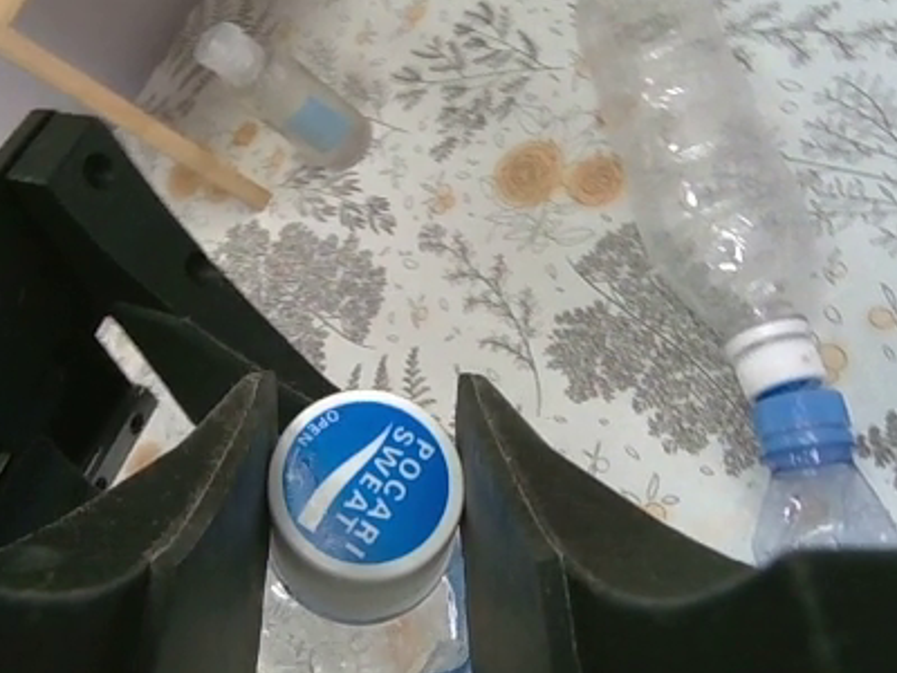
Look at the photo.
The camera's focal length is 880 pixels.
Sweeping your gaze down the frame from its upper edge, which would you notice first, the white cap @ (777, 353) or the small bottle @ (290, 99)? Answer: the small bottle
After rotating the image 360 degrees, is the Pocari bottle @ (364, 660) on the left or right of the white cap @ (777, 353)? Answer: left
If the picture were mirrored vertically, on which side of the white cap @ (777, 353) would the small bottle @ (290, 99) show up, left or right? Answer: left
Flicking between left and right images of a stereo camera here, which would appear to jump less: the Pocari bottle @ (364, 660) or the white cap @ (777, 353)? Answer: the white cap
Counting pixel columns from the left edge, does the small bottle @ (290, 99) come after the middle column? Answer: no
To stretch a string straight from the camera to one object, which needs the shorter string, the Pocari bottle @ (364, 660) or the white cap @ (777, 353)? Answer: the Pocari bottle
